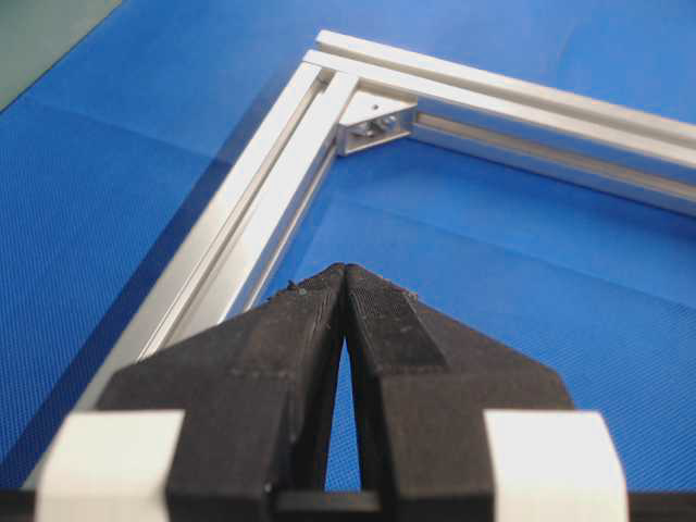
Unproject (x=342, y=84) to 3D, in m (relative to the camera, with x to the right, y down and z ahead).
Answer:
(0.003, -0.078, 0.313)

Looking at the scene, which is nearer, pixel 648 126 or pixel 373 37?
pixel 648 126

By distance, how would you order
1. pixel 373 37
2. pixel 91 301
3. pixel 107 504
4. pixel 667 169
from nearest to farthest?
pixel 107 504, pixel 91 301, pixel 667 169, pixel 373 37

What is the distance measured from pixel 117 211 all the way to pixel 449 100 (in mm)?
153

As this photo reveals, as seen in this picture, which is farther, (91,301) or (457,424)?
(91,301)

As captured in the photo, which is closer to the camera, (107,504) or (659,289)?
(107,504)

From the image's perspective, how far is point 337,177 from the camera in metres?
0.311

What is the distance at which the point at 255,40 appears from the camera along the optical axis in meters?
0.377

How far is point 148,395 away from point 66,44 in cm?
34.0

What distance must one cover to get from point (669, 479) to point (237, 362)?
0.202 m

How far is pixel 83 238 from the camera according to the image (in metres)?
0.280

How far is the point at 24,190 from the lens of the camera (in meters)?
0.295

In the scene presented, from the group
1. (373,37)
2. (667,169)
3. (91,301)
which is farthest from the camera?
(373,37)

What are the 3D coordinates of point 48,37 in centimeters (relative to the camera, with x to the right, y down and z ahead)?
(-15.3, -11.7, 36.7)

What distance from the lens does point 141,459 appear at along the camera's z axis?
64 mm

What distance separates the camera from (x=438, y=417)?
0.069m

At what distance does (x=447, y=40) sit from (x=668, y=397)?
0.229 meters

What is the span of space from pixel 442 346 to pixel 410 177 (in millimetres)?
232

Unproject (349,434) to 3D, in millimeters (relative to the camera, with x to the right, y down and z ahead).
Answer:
(5, 60, 232)

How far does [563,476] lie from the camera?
62 millimetres

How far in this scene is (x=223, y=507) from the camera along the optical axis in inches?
2.42

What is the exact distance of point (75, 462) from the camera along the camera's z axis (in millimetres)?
64

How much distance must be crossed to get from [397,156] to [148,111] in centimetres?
12.2
